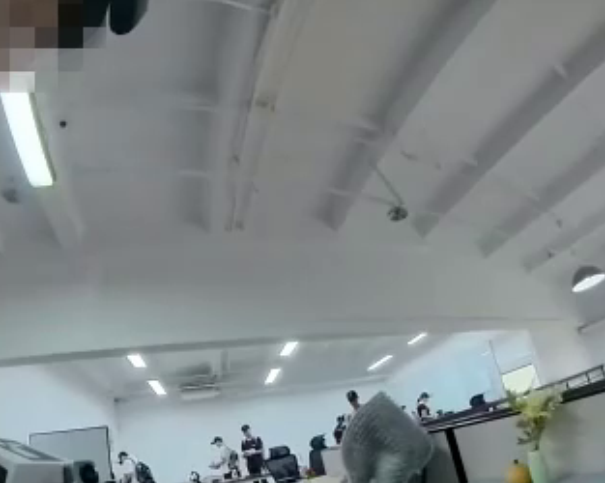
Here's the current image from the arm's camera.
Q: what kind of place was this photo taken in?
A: it's a big indoor office or workspace with white walls and a white beamed ceiling.
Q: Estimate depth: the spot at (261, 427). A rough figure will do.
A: around 4.6 meters
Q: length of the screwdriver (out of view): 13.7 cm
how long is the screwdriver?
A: 13.7 cm
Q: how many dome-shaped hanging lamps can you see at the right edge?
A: there is one hanging lamp at the right edge.
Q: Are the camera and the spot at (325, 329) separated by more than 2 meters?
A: yes
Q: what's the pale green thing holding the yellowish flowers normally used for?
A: holding flowers
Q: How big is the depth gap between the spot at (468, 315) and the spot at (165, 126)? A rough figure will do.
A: around 1.1 meters
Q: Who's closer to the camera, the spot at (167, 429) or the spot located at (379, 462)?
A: the spot located at (379, 462)
